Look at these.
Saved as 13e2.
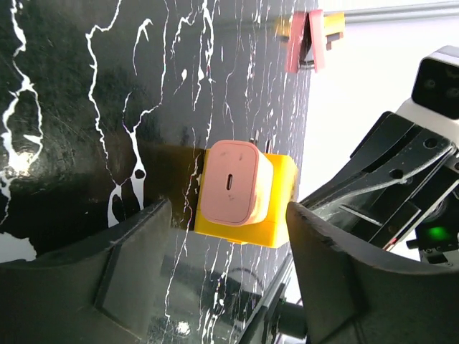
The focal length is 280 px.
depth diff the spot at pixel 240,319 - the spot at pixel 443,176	5.5 in
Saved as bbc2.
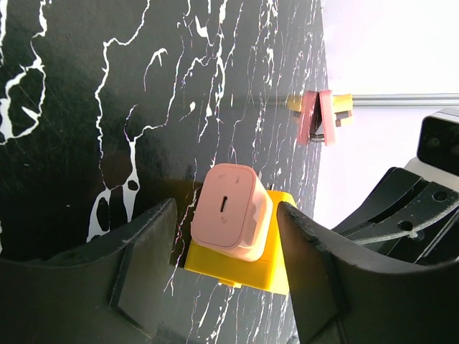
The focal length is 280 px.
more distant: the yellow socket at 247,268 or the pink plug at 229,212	the yellow socket
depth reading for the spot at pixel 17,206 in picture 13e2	3.2 in
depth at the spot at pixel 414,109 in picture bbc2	32.1 in
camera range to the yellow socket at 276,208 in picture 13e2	6.5 in
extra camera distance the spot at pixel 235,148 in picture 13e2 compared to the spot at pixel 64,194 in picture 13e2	2.1 in
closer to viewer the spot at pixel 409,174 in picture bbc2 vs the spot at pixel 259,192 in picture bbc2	the spot at pixel 259,192 in picture bbc2
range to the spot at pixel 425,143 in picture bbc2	8.7 in
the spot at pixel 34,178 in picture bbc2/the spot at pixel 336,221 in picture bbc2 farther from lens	the spot at pixel 336,221 in picture bbc2
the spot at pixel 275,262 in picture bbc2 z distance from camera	6.2 in
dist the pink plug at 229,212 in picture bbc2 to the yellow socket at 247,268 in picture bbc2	1.8 in
